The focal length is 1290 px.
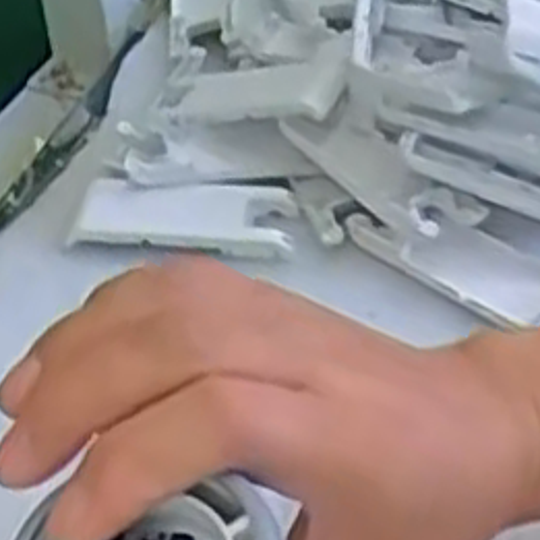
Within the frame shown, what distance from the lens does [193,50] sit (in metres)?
0.677

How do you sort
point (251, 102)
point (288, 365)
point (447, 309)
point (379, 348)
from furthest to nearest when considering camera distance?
point (251, 102) > point (447, 309) > point (379, 348) > point (288, 365)

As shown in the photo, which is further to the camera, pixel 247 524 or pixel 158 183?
pixel 158 183

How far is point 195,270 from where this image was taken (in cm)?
30.0

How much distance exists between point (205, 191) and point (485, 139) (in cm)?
12.7

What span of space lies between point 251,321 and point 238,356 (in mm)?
15

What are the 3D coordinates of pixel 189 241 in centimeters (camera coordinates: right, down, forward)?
(-3.6, -1.3, 57.1)

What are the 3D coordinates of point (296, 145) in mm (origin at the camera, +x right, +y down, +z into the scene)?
(12, -58, 597)

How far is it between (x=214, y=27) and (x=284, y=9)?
40 mm

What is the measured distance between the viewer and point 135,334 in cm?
27.8

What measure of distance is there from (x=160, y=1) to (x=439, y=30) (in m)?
0.170

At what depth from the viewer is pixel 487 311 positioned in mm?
537

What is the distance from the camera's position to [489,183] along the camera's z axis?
0.572 metres

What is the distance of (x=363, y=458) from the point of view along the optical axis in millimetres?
289

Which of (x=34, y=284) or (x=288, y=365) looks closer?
(x=288, y=365)

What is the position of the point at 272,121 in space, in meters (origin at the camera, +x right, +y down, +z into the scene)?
(0.001, -0.070, 0.602)

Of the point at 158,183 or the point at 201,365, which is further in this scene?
the point at 158,183

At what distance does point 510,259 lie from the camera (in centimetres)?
56.1

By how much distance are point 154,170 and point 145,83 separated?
0.092 m

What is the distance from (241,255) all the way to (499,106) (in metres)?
0.136

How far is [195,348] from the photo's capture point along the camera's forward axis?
273 millimetres

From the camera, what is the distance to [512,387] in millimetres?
341

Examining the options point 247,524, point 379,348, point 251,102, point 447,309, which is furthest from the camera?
point 251,102
